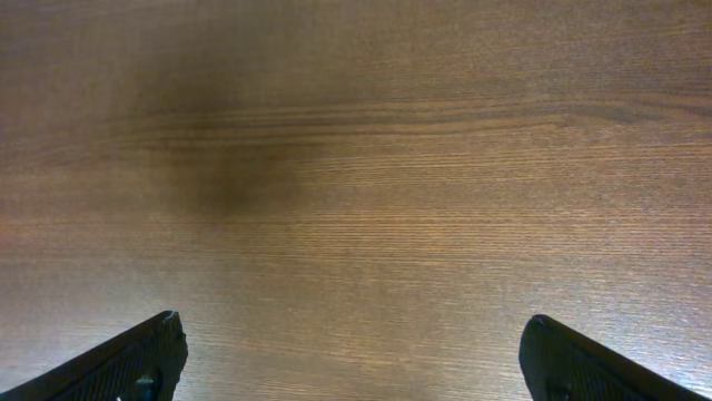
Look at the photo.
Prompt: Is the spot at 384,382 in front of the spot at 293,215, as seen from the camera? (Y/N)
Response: Y

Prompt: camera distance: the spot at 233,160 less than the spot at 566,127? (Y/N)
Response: N

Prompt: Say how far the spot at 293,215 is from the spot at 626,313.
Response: 10.0 inches

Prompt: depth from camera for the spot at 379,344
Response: 10.8 inches

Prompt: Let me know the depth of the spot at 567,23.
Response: 11.4 inches

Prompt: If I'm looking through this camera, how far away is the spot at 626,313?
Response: 9.6 inches

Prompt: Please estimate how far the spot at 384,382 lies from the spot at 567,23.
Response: 12.5 inches

